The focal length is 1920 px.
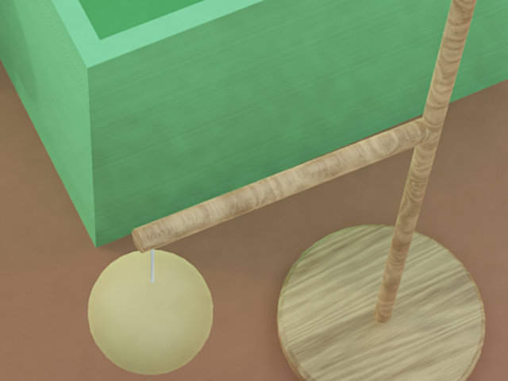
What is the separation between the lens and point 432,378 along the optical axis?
3.938 feet

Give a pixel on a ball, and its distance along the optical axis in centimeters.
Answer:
[150,313], 98.9 centimeters

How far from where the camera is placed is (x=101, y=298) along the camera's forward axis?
3.286ft

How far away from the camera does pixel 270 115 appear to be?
3.953ft

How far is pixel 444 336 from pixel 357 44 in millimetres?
195

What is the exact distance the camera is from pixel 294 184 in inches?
38.30

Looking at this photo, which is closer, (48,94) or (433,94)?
(433,94)

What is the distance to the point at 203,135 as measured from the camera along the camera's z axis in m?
1.185

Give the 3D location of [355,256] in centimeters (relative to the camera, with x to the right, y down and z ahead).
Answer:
(6.6, 4.3, 123.8)

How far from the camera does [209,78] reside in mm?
1129

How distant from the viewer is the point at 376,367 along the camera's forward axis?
47.32 inches

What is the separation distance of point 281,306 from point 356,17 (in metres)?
0.196

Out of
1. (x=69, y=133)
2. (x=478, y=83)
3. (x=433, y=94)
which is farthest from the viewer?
(x=478, y=83)

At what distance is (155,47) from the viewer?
3.509 feet

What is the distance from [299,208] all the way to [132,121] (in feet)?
0.592

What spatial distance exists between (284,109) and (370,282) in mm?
125

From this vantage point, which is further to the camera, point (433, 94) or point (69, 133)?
point (69, 133)

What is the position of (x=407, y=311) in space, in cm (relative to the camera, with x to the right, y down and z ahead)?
(9.8, 7.7, 122.1)
